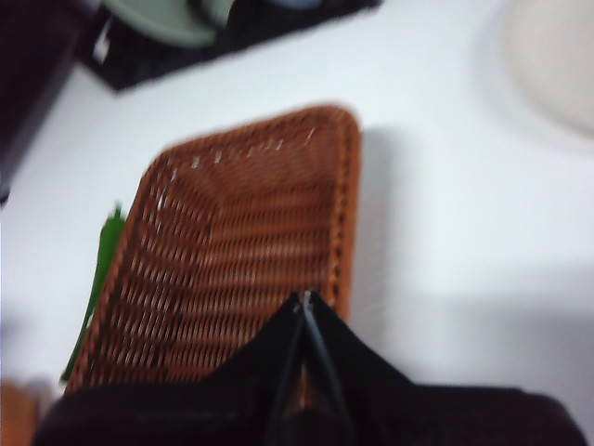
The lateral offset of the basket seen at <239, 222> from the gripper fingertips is two inches to the left.
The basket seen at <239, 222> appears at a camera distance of fourteen inches.
